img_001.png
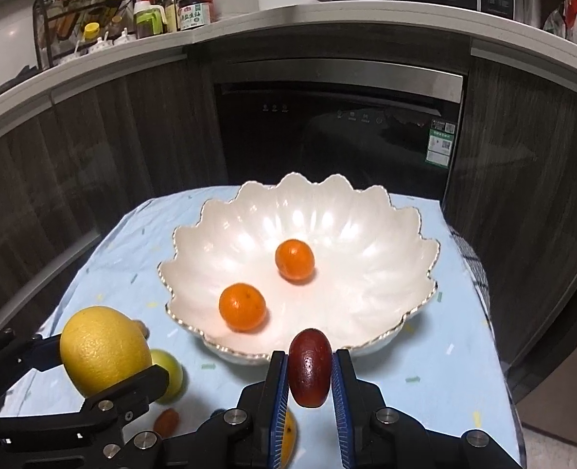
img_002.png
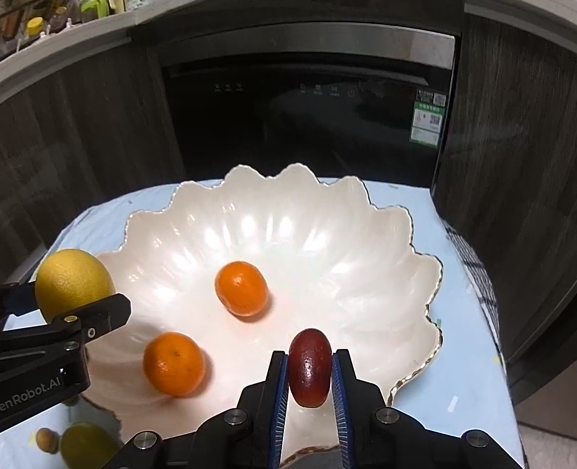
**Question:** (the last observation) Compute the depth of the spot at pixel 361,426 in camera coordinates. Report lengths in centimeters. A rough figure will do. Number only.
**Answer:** 6

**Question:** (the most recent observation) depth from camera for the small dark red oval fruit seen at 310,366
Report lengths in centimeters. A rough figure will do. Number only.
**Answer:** 10

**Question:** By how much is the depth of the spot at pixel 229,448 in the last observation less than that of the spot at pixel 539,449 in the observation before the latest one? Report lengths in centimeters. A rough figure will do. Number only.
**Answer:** 35

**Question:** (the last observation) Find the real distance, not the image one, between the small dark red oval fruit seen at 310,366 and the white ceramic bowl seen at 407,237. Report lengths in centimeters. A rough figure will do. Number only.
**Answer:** 15

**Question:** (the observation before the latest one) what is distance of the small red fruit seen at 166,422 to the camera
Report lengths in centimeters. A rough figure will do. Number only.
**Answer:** 20

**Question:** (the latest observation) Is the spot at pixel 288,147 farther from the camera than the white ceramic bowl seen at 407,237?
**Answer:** Yes

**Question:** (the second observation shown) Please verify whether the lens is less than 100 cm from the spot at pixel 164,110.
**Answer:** Yes

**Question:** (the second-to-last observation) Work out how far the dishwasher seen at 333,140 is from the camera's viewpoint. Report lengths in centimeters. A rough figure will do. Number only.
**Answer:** 59

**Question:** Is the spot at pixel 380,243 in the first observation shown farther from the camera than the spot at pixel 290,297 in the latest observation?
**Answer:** Yes

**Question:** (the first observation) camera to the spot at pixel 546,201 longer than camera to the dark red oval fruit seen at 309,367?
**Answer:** Yes

